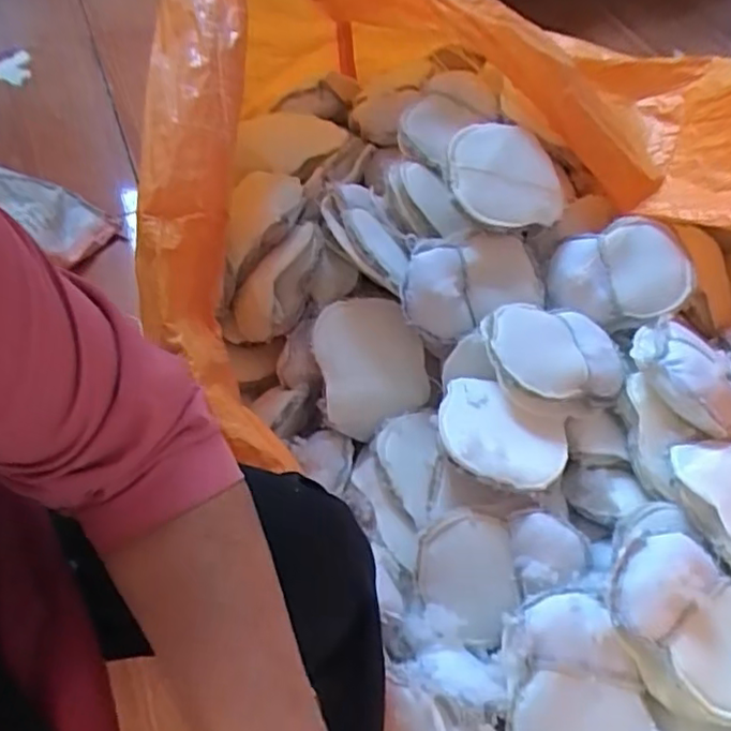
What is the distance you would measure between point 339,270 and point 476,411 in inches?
11.32

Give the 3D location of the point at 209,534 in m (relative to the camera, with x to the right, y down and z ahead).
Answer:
(-0.080, 0.087, 0.353)

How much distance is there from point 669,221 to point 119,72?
106.7 centimetres

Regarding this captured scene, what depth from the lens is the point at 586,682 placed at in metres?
0.630

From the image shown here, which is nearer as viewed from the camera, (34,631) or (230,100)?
(34,631)

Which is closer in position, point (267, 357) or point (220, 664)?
point (220, 664)

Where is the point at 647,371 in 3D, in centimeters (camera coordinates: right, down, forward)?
(31.6, 0.7, 76.5)

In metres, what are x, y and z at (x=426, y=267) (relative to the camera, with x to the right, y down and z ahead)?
(0.074, -0.119, 0.831)

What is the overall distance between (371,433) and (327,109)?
520 millimetres

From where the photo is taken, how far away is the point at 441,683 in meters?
0.642

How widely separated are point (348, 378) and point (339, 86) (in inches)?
19.50

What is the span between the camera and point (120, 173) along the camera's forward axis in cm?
122.9

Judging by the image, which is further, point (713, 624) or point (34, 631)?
point (713, 624)

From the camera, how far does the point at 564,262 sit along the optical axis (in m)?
0.880

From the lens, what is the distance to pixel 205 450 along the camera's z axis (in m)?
0.381

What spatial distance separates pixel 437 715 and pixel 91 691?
321 mm

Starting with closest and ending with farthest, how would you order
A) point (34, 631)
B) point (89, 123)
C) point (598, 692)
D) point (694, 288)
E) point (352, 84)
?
point (34, 631) → point (598, 692) → point (694, 288) → point (352, 84) → point (89, 123)

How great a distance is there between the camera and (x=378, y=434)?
83.6 centimetres

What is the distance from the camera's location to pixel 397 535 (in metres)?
0.786

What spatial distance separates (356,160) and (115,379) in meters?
0.691

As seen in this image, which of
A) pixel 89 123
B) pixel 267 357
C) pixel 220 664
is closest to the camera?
pixel 220 664

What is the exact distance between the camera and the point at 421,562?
72.4 centimetres

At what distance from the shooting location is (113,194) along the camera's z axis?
3.902 ft
